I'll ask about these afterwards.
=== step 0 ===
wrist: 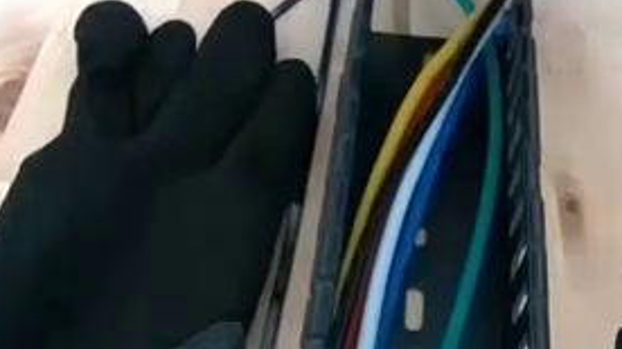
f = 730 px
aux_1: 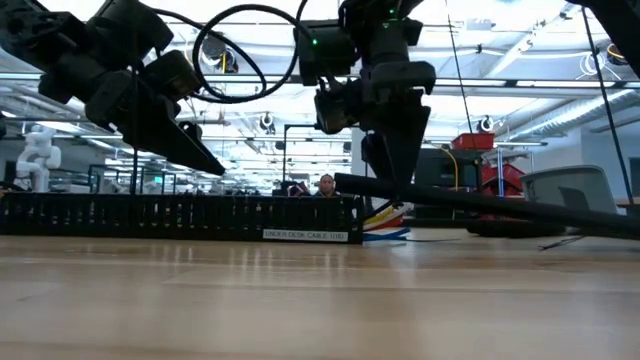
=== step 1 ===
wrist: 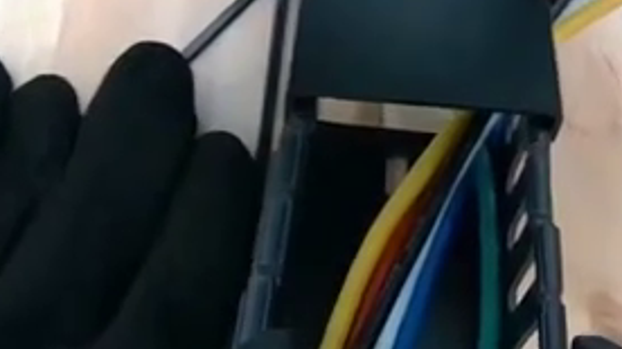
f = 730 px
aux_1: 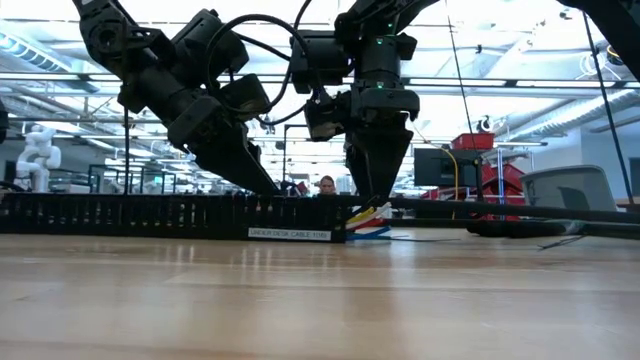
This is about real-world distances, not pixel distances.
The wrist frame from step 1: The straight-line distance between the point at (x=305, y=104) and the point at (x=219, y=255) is 0.043 m.
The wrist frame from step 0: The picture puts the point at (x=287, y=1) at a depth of 0.284 m.
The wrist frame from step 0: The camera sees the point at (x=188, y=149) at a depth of 0.218 m.
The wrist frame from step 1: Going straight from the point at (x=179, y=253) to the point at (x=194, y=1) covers 0.088 m.
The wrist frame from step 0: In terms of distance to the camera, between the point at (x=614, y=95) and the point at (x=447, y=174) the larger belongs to the point at (x=614, y=95).
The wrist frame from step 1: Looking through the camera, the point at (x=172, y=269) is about 0.151 m away.
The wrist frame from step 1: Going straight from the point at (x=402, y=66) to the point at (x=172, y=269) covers 0.062 m.
